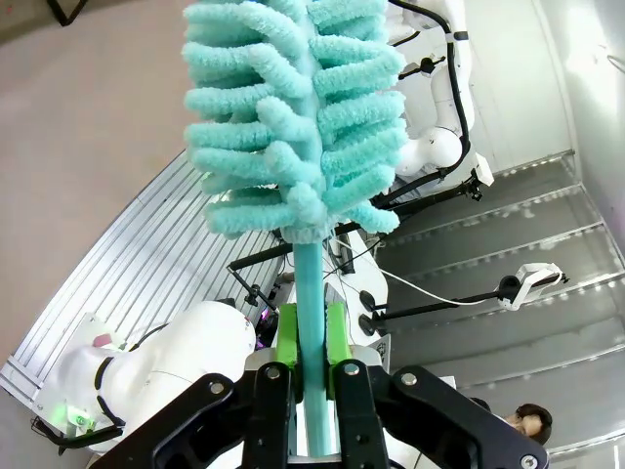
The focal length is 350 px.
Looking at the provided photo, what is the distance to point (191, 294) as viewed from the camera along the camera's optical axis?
0.841 meters

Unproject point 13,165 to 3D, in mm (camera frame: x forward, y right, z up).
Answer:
(402, -470, 116)

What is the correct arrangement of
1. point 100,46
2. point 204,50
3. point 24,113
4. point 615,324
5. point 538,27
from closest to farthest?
point 204,50 < point 24,113 < point 100,46 < point 615,324 < point 538,27

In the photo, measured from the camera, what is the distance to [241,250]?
40.91 inches

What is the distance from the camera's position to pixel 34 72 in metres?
0.442

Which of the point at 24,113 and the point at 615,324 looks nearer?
the point at 24,113

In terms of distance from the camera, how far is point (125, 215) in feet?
2.373

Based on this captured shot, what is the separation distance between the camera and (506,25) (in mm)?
2587

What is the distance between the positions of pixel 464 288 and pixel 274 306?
2.462 metres

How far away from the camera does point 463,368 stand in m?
2.417

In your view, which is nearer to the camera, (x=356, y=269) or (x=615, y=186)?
(x=356, y=269)

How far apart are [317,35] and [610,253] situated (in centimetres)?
327.5

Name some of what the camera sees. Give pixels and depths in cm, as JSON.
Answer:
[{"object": "teal duster", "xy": [294, 117], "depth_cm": 8.8}]

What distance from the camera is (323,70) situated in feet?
0.300

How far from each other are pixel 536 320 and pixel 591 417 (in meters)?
0.916

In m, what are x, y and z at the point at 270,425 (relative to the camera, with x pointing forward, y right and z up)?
(0.084, -0.012, -0.049)

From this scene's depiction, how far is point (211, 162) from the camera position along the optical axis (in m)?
0.091

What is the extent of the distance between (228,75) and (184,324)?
14.47 inches
